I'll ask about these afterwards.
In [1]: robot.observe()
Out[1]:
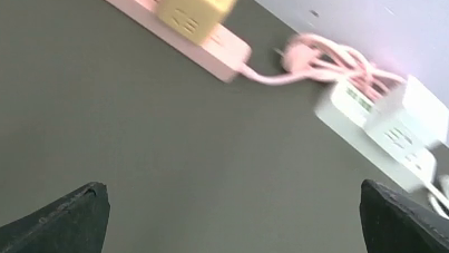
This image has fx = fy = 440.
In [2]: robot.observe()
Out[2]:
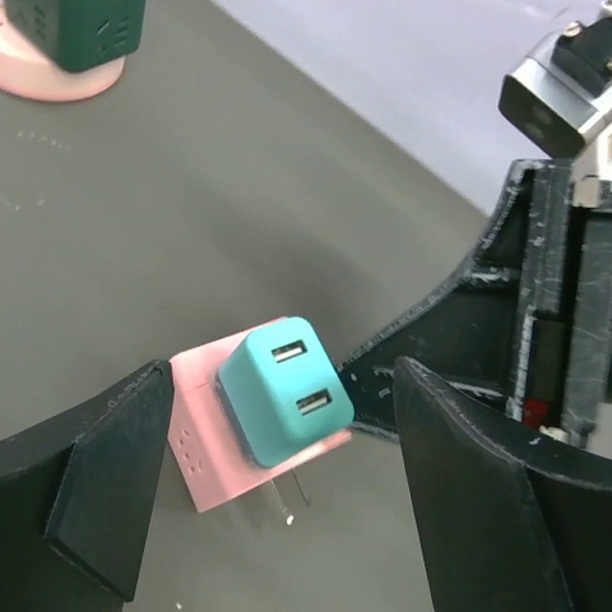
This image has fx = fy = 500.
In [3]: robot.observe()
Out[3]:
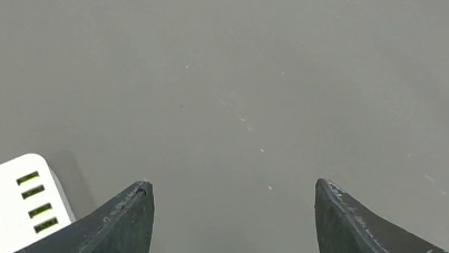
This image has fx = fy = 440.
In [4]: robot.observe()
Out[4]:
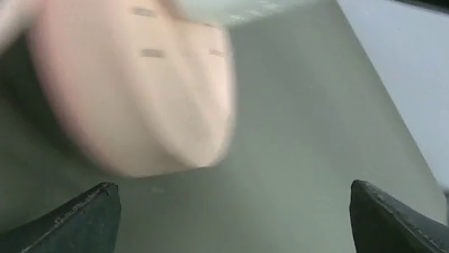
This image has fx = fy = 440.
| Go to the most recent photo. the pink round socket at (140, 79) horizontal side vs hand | left |
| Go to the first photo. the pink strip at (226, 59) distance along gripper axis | 26 centimeters |
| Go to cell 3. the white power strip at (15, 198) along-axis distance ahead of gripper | 5 centimeters |
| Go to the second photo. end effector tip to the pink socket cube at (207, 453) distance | 6 centimeters |
